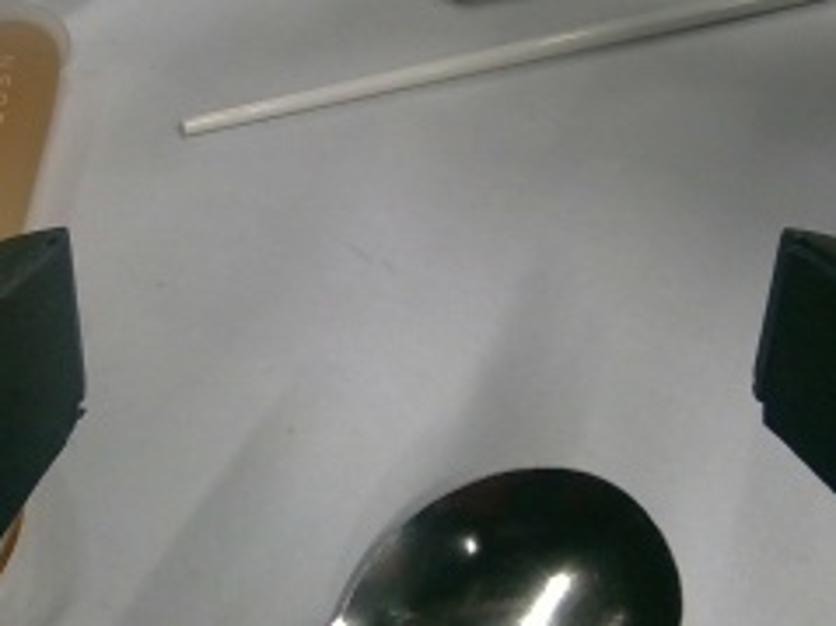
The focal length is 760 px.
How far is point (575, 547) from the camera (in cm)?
11.2
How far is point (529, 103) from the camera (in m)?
0.20
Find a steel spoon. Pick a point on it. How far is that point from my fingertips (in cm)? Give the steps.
Where the fingertips would meet: at (414, 260), depth ≈ 11.4 cm
Steel spoon: at (526, 564), depth ≈ 11.2 cm
Ahead = object depth − fingertip depth = 11.2 − 11.4 = -0.2 cm
Right of the fingertips ≈ 1.6 cm
Down from the fingertips ≈ 4.5 cm
Distance = √(ahead² + right² + down²) = √((-0.2)² + 1.6² + 4.5²) = 4.8 cm
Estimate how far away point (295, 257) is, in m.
0.16
